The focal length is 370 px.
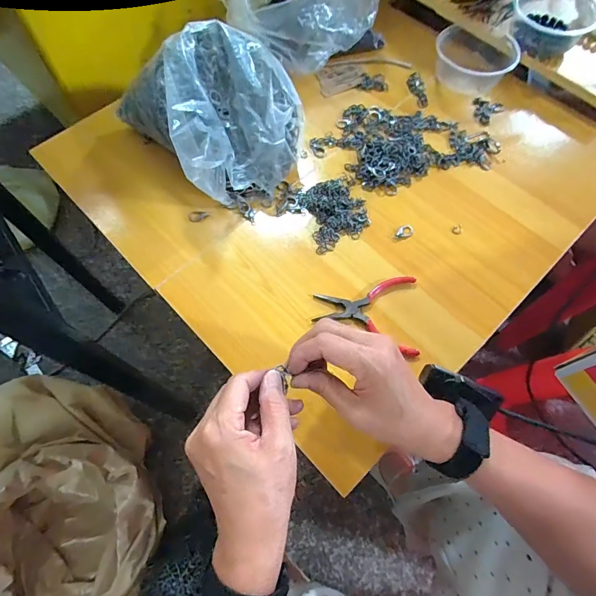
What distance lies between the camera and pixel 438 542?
0.48 m

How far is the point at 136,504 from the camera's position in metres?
0.68

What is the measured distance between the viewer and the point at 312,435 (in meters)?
0.35

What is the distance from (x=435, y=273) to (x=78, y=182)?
464 mm

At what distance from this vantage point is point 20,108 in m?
1.37

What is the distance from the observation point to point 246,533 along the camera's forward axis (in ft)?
0.75

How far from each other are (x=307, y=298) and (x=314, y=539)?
583mm

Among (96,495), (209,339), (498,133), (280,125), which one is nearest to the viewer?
(209,339)

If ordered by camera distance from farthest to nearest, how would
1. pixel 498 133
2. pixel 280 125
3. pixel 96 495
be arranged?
pixel 96 495 → pixel 498 133 → pixel 280 125

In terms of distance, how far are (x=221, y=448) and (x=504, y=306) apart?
33.9 centimetres

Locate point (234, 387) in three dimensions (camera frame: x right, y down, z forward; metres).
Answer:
(-0.046, 0.066, 0.270)

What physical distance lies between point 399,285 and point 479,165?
8.52 inches

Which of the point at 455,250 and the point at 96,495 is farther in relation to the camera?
the point at 96,495

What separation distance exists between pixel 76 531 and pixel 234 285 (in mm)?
693

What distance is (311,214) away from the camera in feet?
1.52

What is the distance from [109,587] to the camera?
2.149 ft

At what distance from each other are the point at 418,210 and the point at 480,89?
252 mm

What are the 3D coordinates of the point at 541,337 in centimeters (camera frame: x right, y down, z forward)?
(59.4, 9.8, 90.8)

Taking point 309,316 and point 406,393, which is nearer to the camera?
point 406,393

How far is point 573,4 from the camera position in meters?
0.59

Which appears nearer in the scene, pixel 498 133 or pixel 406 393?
pixel 406 393

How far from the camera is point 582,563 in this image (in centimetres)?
25.9

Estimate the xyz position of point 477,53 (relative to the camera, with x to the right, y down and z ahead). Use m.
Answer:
(0.270, -0.364, 0.584)
